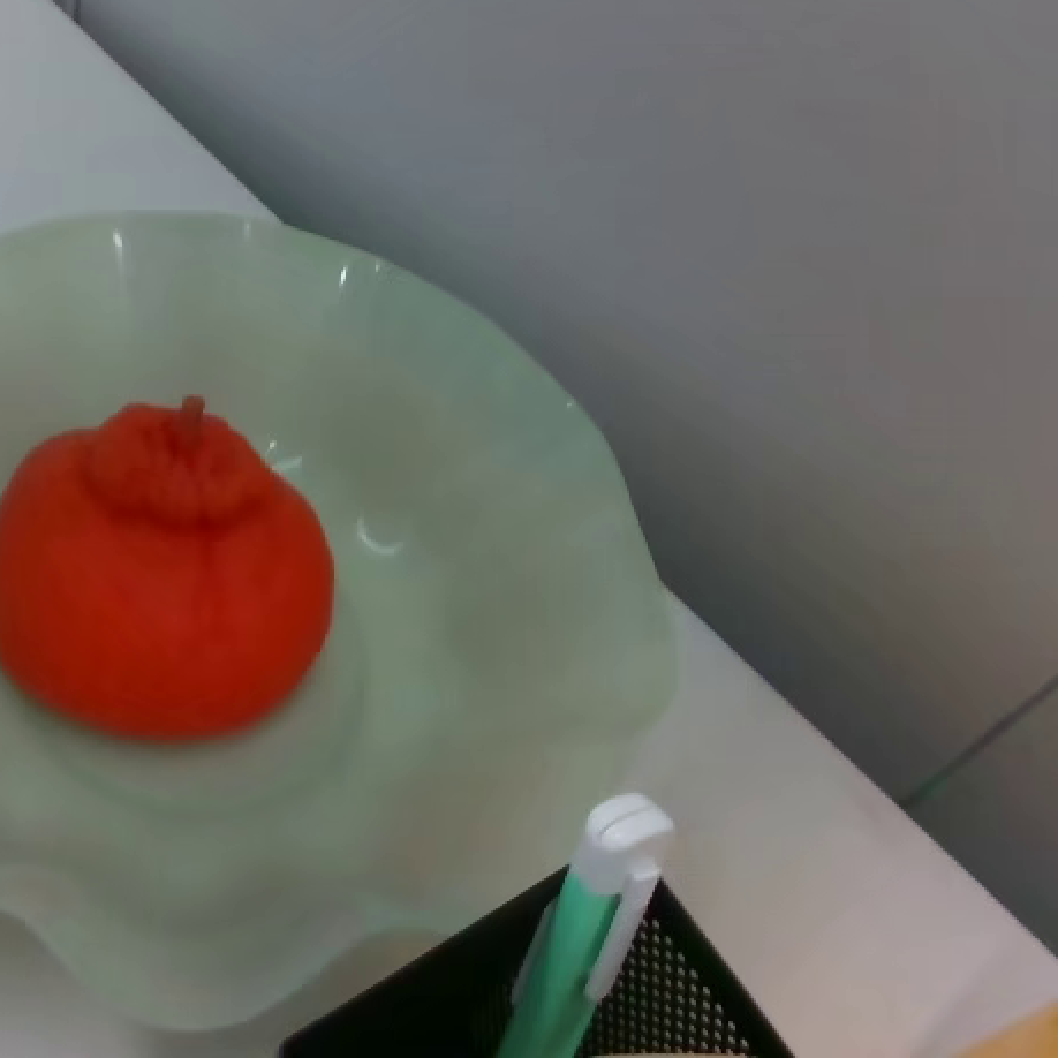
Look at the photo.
1. If both were equally far from the lens, would the orange at column 157, row 575 block less of the view behind it than the pale-green fruit plate at column 505, row 482?
yes
2. Would someone be mistaken to describe the orange at column 157, row 575 as smaller than the pale-green fruit plate at column 505, row 482?
no
